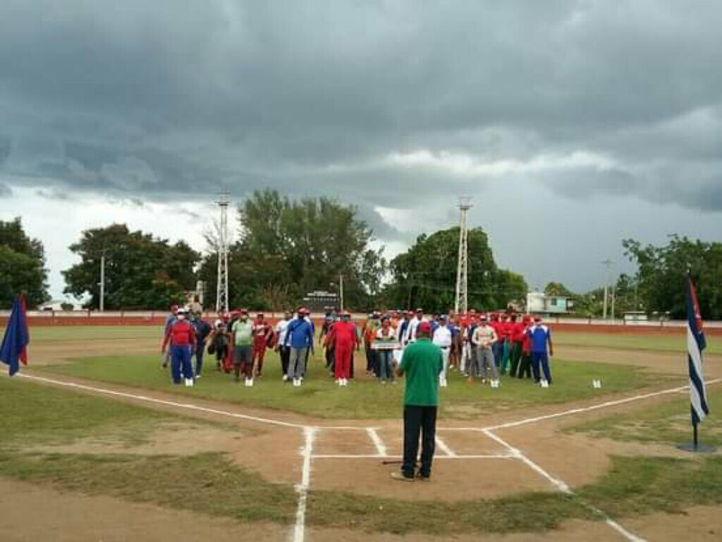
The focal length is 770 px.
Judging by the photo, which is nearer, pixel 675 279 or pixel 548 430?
pixel 548 430

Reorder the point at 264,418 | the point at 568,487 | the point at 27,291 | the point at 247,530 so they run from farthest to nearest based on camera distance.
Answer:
the point at 27,291, the point at 264,418, the point at 568,487, the point at 247,530

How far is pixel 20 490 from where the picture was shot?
27.2 ft

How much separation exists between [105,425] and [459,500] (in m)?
7.19

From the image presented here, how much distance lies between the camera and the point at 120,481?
867 cm

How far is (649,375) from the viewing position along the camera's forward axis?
77.9 feet

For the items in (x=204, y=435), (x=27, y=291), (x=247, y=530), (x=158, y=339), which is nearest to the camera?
(x=247, y=530)

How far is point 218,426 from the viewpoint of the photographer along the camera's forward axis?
506 inches

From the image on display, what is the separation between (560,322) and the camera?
70.9m

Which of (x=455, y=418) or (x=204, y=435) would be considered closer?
(x=204, y=435)

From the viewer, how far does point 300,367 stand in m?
19.5

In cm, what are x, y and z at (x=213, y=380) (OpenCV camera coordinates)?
(-385, 286, 2003)

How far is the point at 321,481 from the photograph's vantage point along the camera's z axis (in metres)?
8.62

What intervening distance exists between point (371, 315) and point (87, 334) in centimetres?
3024

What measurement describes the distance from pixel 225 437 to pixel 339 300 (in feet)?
220

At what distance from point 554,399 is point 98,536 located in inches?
500

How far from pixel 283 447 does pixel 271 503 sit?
3107 millimetres

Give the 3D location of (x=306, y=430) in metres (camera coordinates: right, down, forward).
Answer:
(-0.88, 2.57, 12.36)

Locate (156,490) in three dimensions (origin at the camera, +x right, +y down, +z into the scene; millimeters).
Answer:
(-2191, 2358, 8258)

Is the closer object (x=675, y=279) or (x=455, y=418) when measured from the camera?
(x=455, y=418)

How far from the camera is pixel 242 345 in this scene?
19.3 m

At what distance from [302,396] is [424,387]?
806 centimetres

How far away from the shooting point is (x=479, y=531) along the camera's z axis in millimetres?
6969
